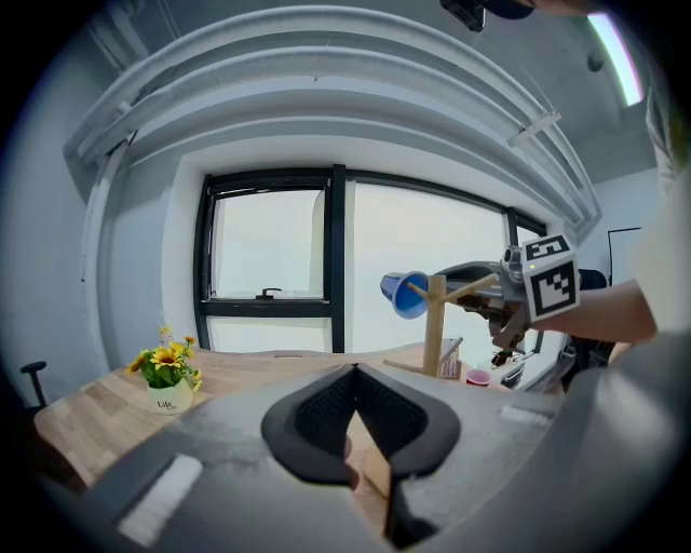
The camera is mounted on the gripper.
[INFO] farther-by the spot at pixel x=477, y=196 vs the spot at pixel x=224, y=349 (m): 0.18
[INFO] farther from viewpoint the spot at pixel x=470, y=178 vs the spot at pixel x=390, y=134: spot at pixel x=470, y=178
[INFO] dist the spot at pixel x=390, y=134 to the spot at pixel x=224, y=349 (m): 1.68
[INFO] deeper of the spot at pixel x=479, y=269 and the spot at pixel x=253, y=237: spot at pixel x=253, y=237
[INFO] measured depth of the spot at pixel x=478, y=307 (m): 0.18
